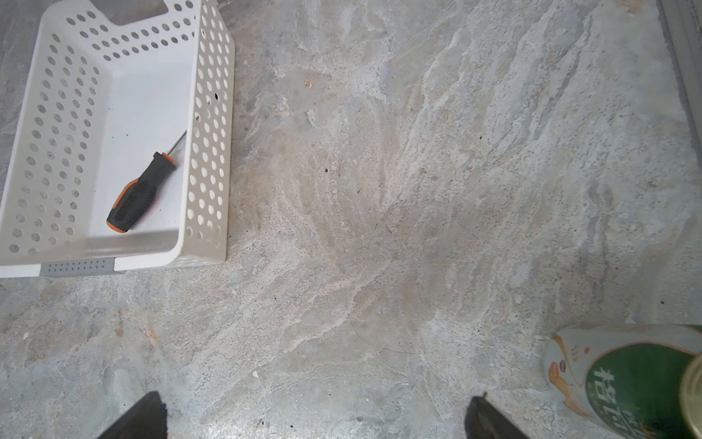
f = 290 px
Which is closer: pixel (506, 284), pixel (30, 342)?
Pixel (506, 284) is closest.
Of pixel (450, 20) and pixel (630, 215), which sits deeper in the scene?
Pixel (450, 20) is deeper.
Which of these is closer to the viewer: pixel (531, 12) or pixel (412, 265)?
Pixel (412, 265), it seems.
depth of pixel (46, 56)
314 mm.
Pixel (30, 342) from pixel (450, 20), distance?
Close to 595 mm.
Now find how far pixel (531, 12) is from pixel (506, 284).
260 mm
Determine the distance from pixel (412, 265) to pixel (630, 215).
Close to 180 mm.
